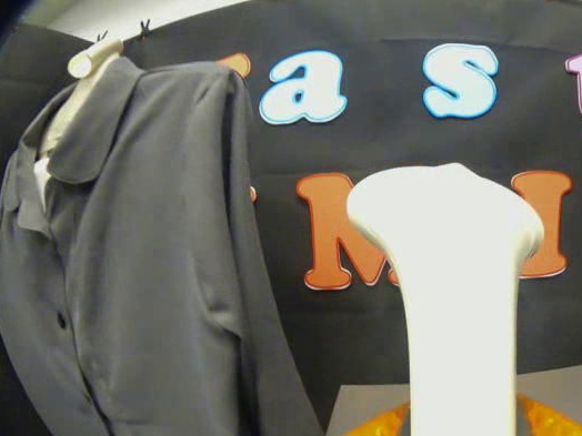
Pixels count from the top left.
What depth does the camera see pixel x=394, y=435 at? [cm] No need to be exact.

10 cm or so.

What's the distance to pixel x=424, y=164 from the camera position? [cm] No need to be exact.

It's 88 cm away.

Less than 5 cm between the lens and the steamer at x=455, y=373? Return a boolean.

False

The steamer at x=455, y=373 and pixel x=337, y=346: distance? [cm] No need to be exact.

Looks like 90 cm.

